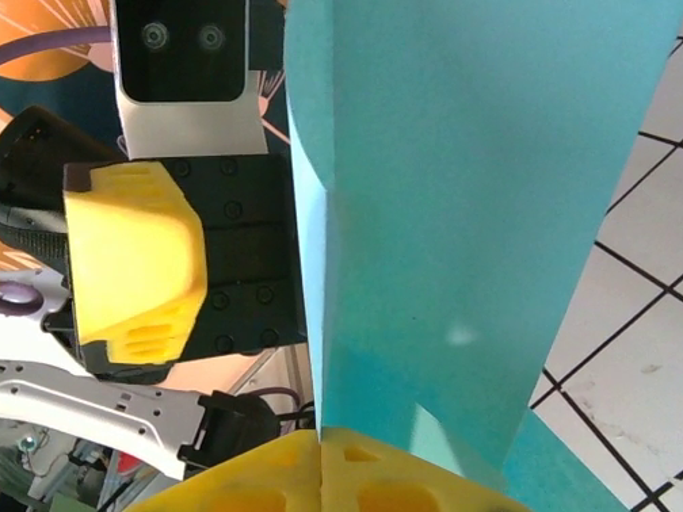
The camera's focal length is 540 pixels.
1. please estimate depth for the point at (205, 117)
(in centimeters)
18.2 centimeters.
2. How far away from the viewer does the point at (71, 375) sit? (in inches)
16.6 inches.
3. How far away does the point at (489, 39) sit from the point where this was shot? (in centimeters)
8.4 centimeters.
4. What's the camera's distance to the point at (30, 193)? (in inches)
8.7 inches.
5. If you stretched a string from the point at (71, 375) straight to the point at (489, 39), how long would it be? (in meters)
0.438 meters.
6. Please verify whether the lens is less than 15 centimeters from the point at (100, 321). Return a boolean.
True
